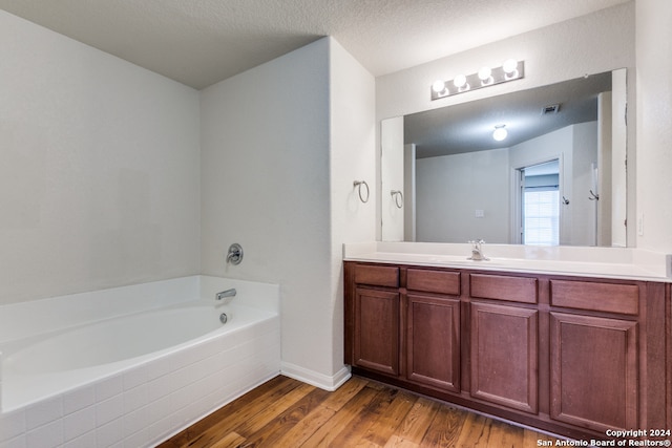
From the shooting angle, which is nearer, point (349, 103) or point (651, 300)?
point (651, 300)

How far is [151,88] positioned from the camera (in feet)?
8.33

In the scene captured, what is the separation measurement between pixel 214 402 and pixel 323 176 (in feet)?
5.18

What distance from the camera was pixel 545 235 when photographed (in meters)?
2.00

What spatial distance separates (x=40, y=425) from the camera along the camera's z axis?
1.18 metres

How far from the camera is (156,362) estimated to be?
1.54 m

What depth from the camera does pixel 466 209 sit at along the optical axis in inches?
90.3

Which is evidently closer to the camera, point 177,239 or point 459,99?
point 459,99

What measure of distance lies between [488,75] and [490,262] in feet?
4.39

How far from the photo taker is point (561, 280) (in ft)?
4.98

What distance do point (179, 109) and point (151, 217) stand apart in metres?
1.02

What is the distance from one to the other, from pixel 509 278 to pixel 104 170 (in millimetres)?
2830

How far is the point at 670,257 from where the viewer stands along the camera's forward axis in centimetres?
130

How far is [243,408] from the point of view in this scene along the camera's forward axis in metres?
1.85

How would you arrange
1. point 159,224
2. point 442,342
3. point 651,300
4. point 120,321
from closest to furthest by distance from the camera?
point 651,300 → point 442,342 → point 120,321 → point 159,224

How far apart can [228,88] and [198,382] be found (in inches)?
91.4

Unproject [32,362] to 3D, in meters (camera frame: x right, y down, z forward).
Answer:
(-1.73, 0.79, 1.71)

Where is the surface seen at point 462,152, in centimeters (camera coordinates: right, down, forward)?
(99, -56, 235)

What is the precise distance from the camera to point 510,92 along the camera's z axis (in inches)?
82.5

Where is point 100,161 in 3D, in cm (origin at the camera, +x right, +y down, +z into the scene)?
(-174, -46, 221)

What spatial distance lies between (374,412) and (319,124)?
74.9 inches

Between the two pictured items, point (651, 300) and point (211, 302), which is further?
point (211, 302)

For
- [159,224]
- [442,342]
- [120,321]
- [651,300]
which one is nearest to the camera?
[651,300]
